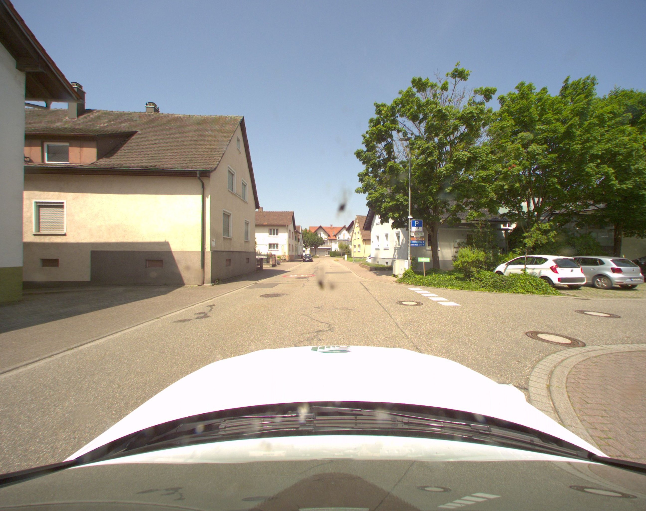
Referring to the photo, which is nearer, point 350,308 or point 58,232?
point 350,308

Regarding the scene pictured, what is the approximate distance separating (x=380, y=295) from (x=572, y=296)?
23.8ft

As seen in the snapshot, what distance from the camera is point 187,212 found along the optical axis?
37.9 feet

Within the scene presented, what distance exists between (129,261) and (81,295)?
10.3 ft

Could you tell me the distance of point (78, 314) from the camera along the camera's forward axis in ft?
19.9

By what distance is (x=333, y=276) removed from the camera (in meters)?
16.3

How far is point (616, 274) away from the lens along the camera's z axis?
34.2ft

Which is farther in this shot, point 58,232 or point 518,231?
point 518,231

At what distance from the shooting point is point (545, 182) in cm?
1285

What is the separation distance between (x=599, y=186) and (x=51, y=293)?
25115 mm

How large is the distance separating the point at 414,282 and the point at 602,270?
8.15m

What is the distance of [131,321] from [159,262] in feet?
22.7

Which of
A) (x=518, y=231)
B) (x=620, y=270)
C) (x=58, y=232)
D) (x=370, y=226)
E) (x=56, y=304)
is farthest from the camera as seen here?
(x=370, y=226)

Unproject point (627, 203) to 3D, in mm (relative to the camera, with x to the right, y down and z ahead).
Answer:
(17016, -2831, 13719)

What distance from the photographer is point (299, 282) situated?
13.2m

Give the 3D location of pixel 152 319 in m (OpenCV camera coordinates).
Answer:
(-4.30, 1.59, 5.96)

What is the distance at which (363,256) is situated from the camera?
48.3 metres

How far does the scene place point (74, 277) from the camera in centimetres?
1131

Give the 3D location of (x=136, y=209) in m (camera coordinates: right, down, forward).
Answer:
(-9.03, -2.08, 11.44)

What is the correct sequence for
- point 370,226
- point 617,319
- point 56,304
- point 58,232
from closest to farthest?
1. point 617,319
2. point 56,304
3. point 58,232
4. point 370,226

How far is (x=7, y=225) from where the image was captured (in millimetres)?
7100

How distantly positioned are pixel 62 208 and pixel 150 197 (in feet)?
13.3

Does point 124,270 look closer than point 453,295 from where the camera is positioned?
No
